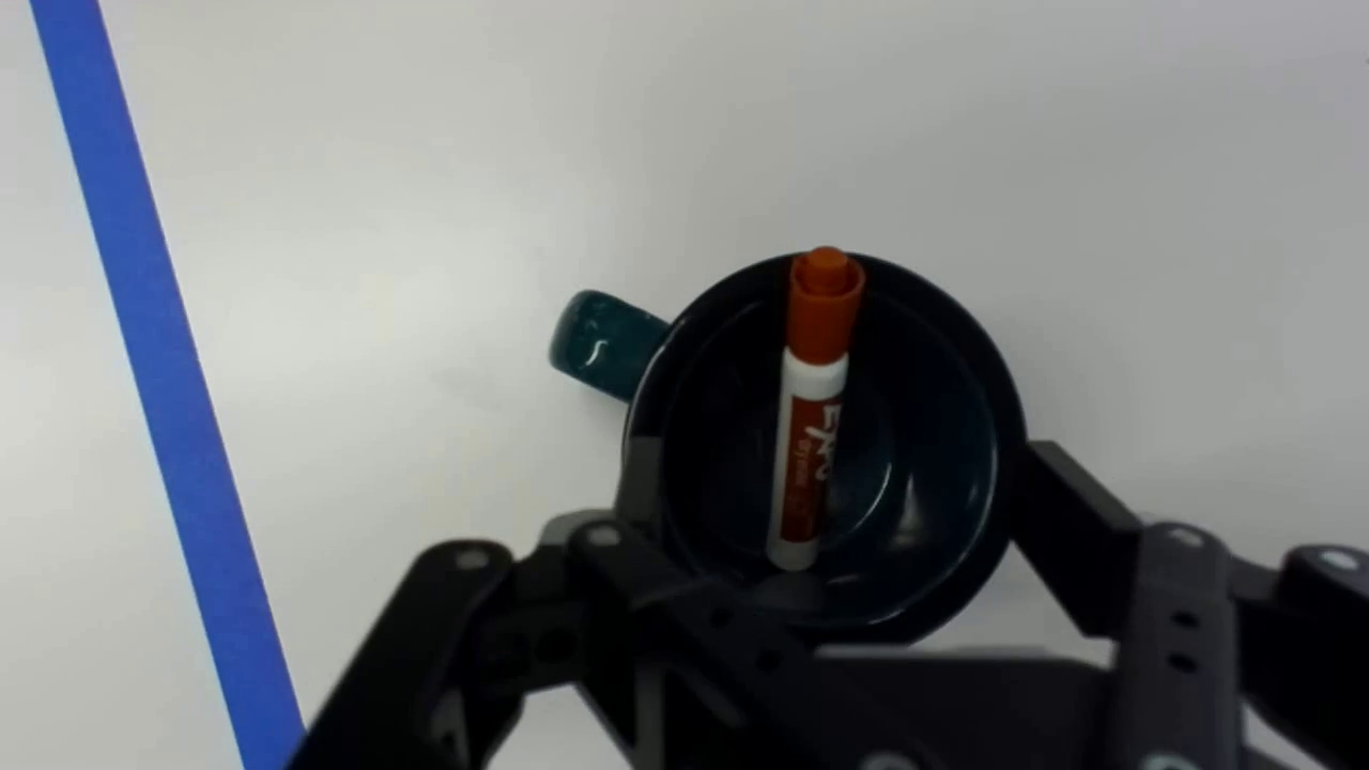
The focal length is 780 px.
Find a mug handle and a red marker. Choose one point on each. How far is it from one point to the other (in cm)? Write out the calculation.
Mug handle: at (605, 345), depth ≈ 21.1 cm
Red marker: at (811, 429), depth ≈ 21.0 cm
Difference across the image ≈ 5.9 cm
Depth difference = 21.1 − 21.0 = 0.1 cm
Distance = √(difference across the image² + depth difference²) = √(5.9² + 0.1²) = 5.9 cm
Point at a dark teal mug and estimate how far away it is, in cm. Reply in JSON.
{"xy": [953, 482], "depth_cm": 21.6}
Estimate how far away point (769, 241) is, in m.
0.288
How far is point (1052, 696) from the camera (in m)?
0.089
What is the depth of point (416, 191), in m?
0.286
